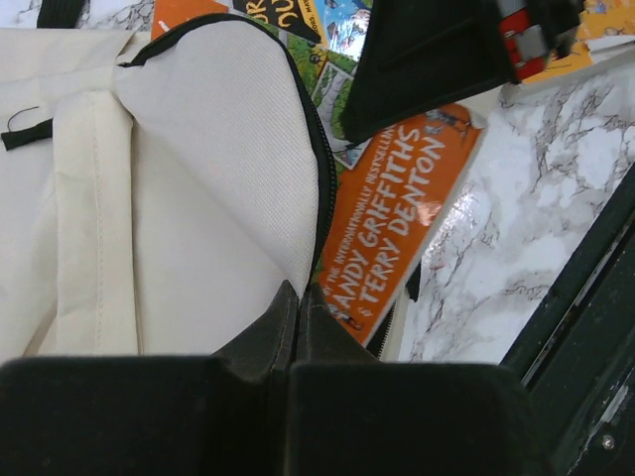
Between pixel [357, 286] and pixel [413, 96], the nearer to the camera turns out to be pixel [413, 96].
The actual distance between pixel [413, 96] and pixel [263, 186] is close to 8 centimeters.
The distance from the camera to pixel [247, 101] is 15 centimeters.
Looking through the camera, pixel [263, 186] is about 14 centimeters away.
